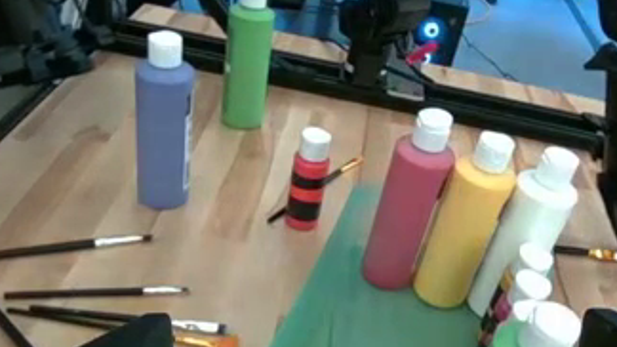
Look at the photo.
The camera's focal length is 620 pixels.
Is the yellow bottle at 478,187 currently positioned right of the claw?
Yes
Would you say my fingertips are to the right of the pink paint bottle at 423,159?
No
